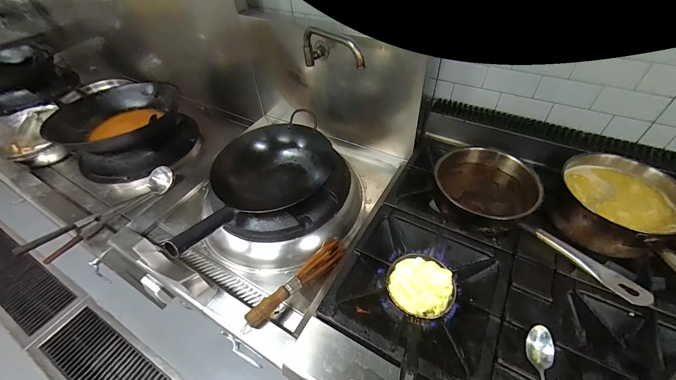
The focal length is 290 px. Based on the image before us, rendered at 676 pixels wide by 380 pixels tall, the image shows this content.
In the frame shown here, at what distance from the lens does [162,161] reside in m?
1.102

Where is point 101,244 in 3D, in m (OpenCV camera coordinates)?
(-0.634, 0.146, 0.782)

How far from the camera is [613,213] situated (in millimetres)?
579

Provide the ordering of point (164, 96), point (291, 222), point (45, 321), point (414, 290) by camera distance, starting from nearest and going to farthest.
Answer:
1. point (414, 290)
2. point (291, 222)
3. point (164, 96)
4. point (45, 321)

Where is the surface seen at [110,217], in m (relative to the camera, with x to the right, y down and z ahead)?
(-0.690, 0.083, 0.888)

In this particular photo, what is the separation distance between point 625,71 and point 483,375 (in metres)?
0.728

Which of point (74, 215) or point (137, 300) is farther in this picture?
point (137, 300)

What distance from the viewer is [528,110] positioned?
79.4 cm

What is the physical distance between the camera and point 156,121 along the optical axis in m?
1.019

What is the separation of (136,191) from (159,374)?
0.862m

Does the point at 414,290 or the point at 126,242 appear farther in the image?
the point at 126,242

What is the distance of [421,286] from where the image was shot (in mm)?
532

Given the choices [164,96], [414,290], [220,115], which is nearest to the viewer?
[414,290]

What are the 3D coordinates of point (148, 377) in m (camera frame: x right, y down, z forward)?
(-0.850, 0.840, 1.308)

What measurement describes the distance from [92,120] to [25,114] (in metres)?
0.332

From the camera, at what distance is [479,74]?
2.663ft

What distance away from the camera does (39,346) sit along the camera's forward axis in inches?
53.43

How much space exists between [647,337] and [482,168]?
1.363 feet

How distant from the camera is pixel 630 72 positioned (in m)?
0.657

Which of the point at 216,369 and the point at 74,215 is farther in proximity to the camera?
the point at 216,369

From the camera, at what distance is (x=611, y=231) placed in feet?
1.791

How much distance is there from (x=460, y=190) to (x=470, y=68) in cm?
38.0

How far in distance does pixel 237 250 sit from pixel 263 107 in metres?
0.588
